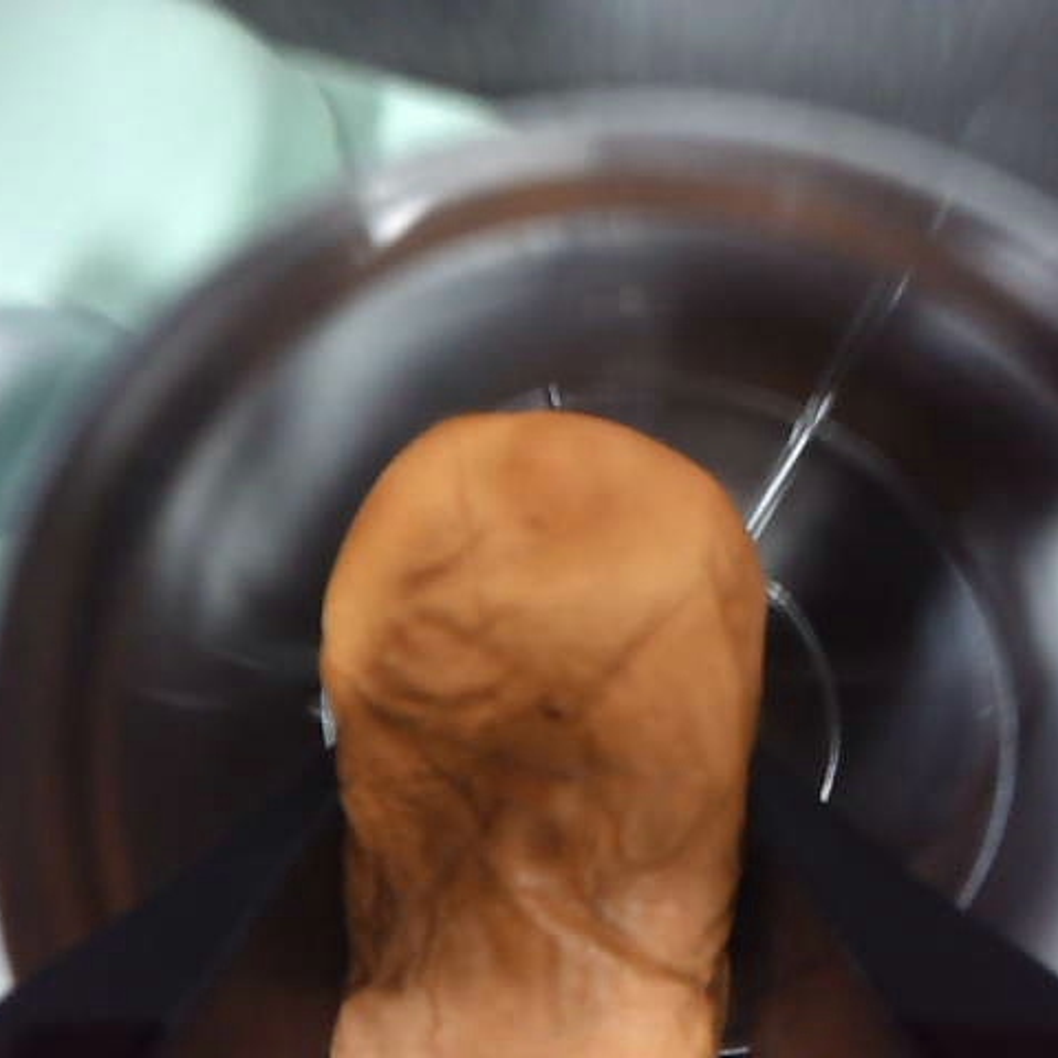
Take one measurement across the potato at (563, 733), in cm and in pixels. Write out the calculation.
Real span ≈ 4.1 cm
Opposite edges: (336, 733), (754, 733)
Span in the image = 754 - 336 = 418 px
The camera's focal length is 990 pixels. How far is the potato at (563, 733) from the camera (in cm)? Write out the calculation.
Depth = focal length · real span / span in the image = 990 · 4.1 / 418 = 9.7 cm
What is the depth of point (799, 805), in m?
0.10
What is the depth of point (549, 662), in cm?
9.4
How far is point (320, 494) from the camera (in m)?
0.14
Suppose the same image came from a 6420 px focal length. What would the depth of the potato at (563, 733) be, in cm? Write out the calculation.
Depth = focal length · real span / span in the image = 6420 · 4.1 / 418 = 63.0 cm
